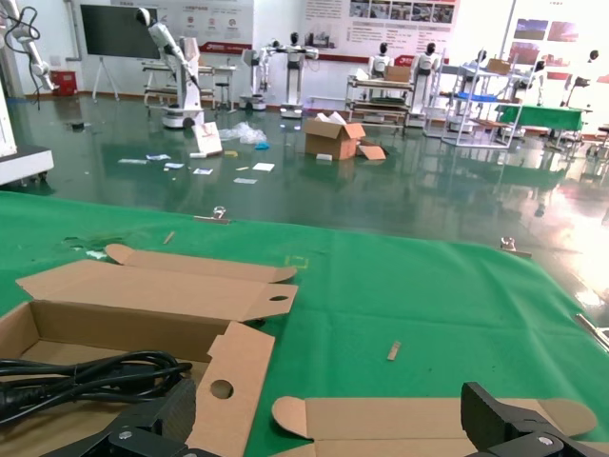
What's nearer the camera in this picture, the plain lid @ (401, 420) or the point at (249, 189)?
The plain lid @ (401, 420) is nearer the lens.
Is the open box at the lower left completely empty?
No, it isn't empty.
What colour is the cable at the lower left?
The cable is black.
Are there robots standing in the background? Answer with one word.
Yes
